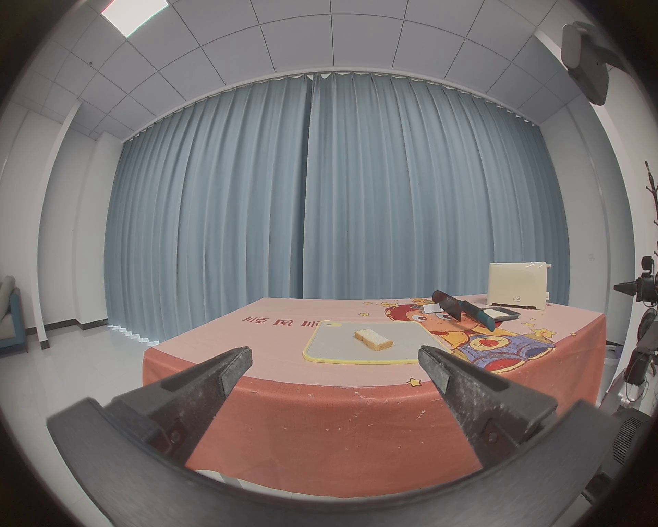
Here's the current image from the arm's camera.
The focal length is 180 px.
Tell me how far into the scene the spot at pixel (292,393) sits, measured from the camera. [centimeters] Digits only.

19.2

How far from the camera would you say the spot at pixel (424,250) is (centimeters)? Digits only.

125.5

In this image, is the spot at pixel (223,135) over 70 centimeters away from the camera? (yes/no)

Yes.

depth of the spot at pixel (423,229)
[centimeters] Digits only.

125.5

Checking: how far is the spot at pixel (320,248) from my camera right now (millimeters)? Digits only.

1307

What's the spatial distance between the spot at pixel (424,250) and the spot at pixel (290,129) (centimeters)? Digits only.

147.9

